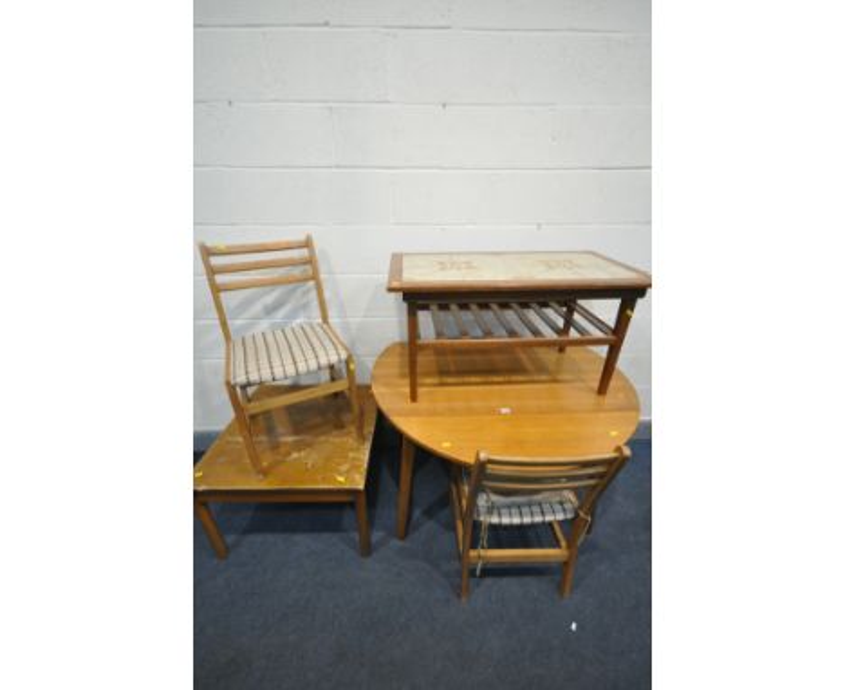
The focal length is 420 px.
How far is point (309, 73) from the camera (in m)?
1.555
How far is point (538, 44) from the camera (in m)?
1.544
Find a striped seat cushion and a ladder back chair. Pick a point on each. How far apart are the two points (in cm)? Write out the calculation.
Striped seat cushion: at (284, 353), depth ≈ 152.4 cm
Ladder back chair: at (277, 342), depth ≈ 161.3 cm
Difference in the image plane ≈ 7.0 cm
Depth difference = 161.3 - 152.4 = 8.9 cm
Straight-line distance = √(difference in the image plane² + depth difference²) = √(7.0² + 8.9²) = 11.3 cm
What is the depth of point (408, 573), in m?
1.552
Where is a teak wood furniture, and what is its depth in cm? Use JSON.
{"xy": [501, 407], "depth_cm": 142.6}
